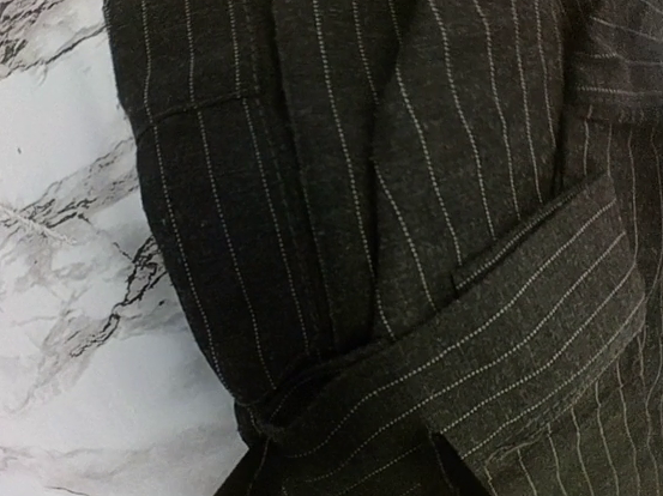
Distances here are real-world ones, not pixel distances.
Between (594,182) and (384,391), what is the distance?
79 mm

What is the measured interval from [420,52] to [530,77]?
34mm

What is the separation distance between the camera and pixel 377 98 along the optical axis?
8.9 centimetres

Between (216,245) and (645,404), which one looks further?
(645,404)

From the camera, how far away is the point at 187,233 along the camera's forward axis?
3.48 inches

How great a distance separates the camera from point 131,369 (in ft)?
0.330

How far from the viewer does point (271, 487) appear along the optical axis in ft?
0.272

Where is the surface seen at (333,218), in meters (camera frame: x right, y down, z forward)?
(0.001, -0.006, 0.089)

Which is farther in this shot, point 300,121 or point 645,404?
point 645,404

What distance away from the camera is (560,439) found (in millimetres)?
103

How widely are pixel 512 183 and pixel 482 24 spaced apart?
3.9 centimetres

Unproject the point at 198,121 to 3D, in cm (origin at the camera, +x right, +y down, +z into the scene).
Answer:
(-3.1, -2.9, 8.7)

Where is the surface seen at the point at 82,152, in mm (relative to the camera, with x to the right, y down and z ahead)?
(-69, -26, 95)

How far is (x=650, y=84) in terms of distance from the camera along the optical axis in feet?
0.308

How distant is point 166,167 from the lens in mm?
87

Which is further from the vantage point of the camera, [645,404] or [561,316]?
[645,404]

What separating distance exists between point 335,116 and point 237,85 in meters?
0.025

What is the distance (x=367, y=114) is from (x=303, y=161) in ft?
0.060

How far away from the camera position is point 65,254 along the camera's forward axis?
3.77 inches

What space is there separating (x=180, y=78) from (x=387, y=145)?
52 millimetres

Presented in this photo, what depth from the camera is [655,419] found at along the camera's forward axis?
4.54 inches
